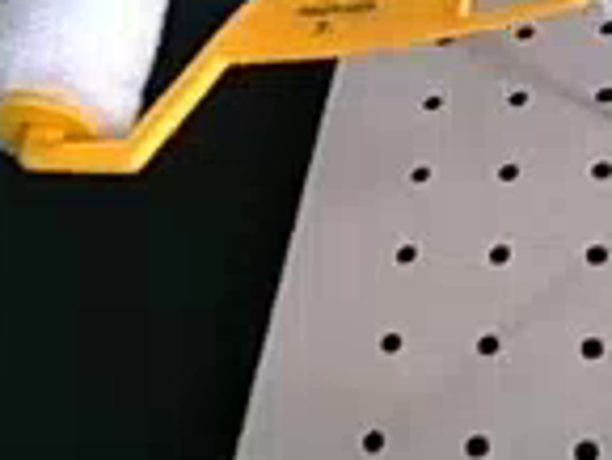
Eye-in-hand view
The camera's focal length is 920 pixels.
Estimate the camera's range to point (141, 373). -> Approx. 0.308 meters
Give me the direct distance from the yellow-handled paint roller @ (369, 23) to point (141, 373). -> Approx. 0.146 meters
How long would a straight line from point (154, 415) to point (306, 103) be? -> Approx. 0.124 meters
